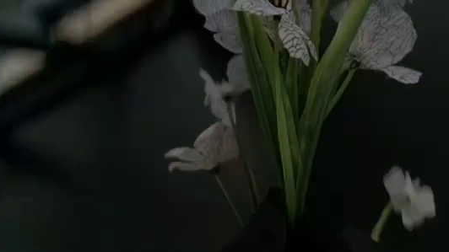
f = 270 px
### Turn this picture through a full turn: is the white tulip stem seen at [386, 211] then on the left or right of it?
right

### After a vertical flip (top swapped with bottom), which half of the image would the white tulip stem seen at [386, 211] be in, left or right?
right

